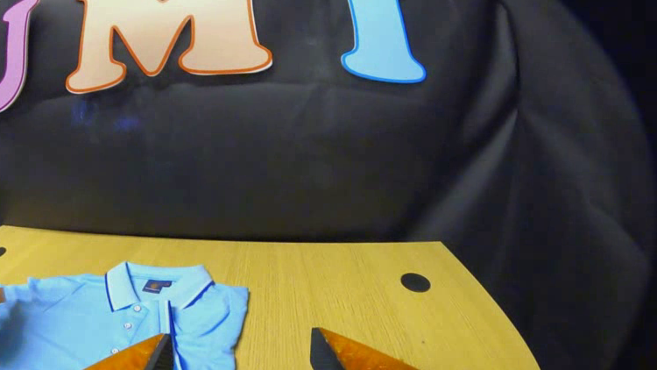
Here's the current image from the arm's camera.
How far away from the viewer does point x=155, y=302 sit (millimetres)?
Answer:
Approx. 280 mm
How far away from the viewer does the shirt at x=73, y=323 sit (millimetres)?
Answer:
Approx. 198 mm
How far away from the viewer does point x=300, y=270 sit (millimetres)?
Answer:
Approx. 430 mm
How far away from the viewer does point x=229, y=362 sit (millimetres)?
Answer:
Approx. 227 mm
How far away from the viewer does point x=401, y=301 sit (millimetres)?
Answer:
Approx. 386 mm
